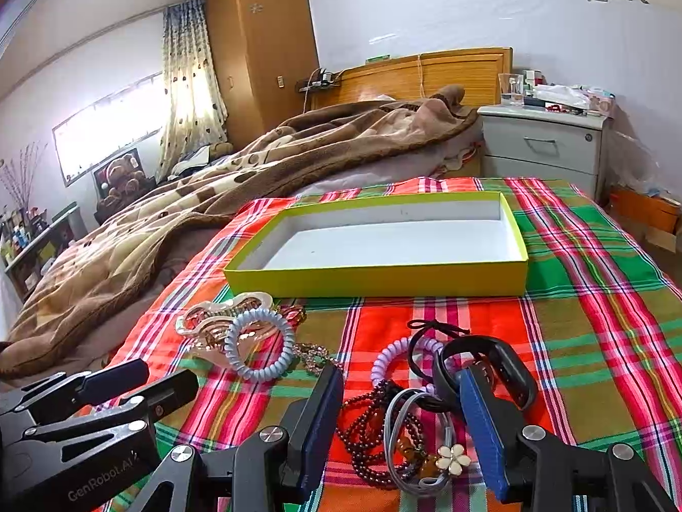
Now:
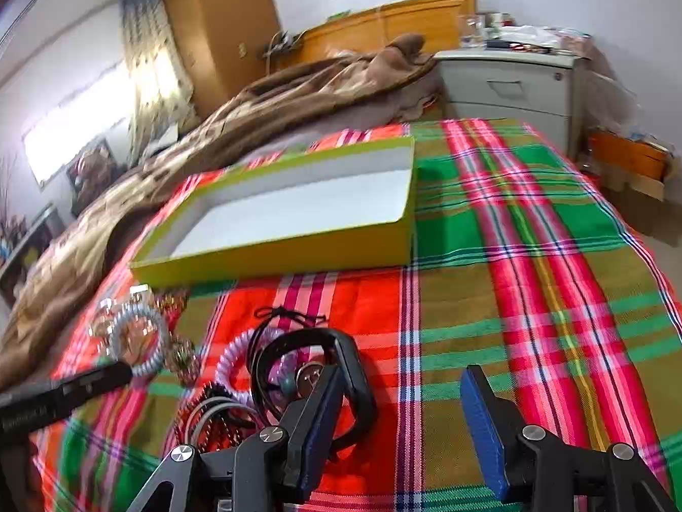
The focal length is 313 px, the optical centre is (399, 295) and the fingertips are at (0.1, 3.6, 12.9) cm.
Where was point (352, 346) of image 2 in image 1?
[511, 351]
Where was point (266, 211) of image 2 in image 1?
[368, 240]
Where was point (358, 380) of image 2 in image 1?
[523, 374]
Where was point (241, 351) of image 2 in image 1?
[394, 356]
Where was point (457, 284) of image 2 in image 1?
[560, 311]
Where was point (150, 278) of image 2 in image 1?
[245, 287]
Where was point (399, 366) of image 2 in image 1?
[536, 365]
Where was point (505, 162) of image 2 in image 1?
[569, 220]
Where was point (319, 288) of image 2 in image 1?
[454, 309]
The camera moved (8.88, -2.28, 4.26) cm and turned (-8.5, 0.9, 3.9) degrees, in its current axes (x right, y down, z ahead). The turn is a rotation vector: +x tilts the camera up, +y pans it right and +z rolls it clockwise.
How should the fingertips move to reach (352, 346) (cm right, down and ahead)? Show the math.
Same point in image 1: (511, 351)
Lens distortion: small
Without the rotation = (511, 351) rotated by (8.5, -0.9, -3.9) degrees = (506, 296)
Disparity in x = 506 - 352 = 154 px
Pixels from centre = 506 - 399 = 107 px
Depth = (focal length × move right - pixels from centre × move ahead) / disparity = (313 × 8.88 - 107 × 4.26) / 154 = (2779.44 - 455.82) / 154 = 2323.62 / 154 = 15.1 cm
Right of the camera = (x - centre x) × depth / focal length = (352 - 399) × 15.1 / 313 = -2.3 cm
Down from the camera = (y - centre y) × depth / focal length = (346 - 295) × 15.1 / 313 = 2.5 cm
Offset = (right, down, depth) - fingertips = (-2.3, 2.5, 15.1) - (0.1, 3.6, 12.9) = (-2.4, -1.1, 2.2) cm
Between the fingers? no
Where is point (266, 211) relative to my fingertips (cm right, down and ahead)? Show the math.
Same point in image 1: (368, 240)
Lens distortion: too large to triangulate
Estimated depth ≈ 28.5 cm
Right of the camera ≈ -13.2 cm
Down from the camera ≈ -8.4 cm
Offset = (right, down, depth) - fingertips = (-13.2, -8.4, 28.5) - (0.1, 3.6, 12.9) = (-13.3, -12.0, 15.6) cm
Between the fingers? no
